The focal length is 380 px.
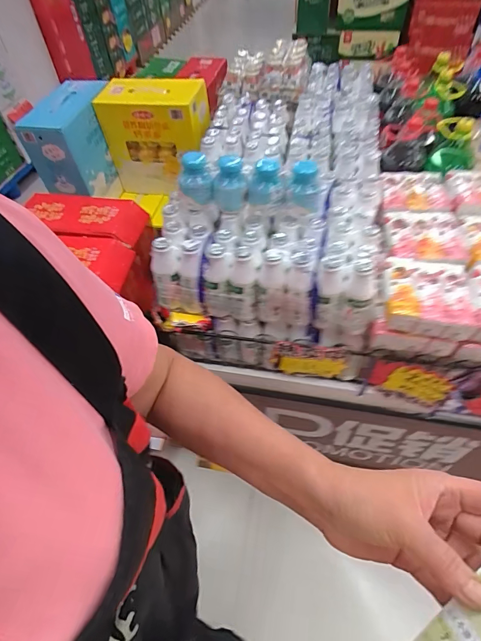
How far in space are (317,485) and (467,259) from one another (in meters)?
0.569

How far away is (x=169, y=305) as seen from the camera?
0.729 metres

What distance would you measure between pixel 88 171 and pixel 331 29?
4.870ft

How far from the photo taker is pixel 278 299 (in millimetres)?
660

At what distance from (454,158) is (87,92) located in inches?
36.84

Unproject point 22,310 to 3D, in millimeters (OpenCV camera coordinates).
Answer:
(-113, -5, 196)

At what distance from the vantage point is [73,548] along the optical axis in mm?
213

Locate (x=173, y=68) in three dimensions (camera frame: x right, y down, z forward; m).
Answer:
(-0.241, -0.906, 1.359)

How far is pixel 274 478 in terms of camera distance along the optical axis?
0.307m

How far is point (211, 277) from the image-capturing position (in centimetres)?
69.5

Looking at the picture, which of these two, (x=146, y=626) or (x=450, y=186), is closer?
(x=146, y=626)

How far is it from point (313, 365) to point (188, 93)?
0.738 meters

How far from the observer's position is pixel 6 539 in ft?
0.619

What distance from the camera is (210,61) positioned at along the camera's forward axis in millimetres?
1323

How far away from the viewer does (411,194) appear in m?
0.782

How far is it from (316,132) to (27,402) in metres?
0.901

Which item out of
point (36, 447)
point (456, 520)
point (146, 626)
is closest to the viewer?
point (36, 447)

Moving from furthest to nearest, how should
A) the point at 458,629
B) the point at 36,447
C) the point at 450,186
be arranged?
the point at 450,186
the point at 458,629
the point at 36,447

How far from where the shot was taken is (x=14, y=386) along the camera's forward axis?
191mm

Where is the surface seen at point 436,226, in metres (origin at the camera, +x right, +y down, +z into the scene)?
(0.374, -0.181, 0.723)

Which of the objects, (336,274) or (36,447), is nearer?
(36,447)

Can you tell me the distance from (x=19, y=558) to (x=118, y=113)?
1073mm

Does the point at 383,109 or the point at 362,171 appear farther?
the point at 383,109
